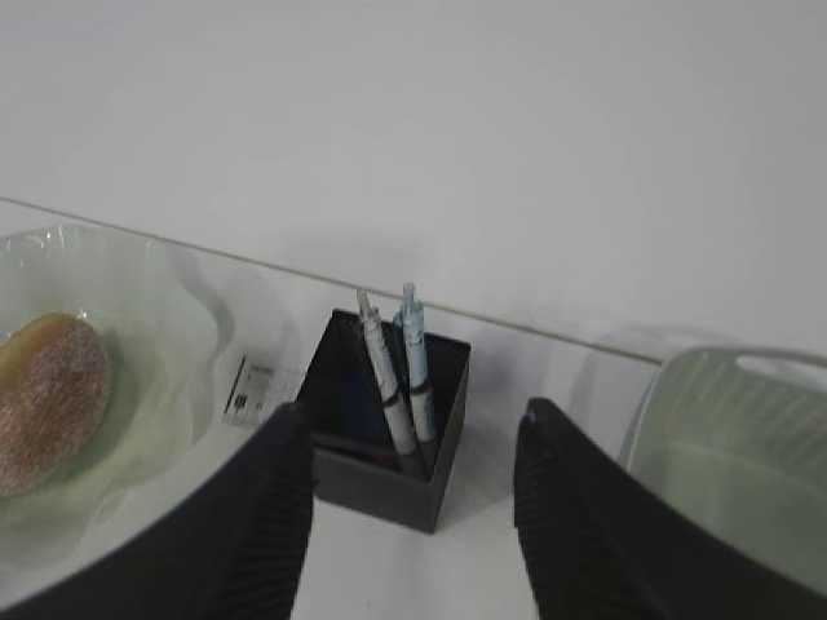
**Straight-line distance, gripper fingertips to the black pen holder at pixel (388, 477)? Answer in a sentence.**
Measured at the fingertips, my distance to the black pen holder at pixel (388, 477) is 0.173 metres.

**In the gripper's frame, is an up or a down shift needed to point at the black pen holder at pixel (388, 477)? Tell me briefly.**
Move the gripper down.

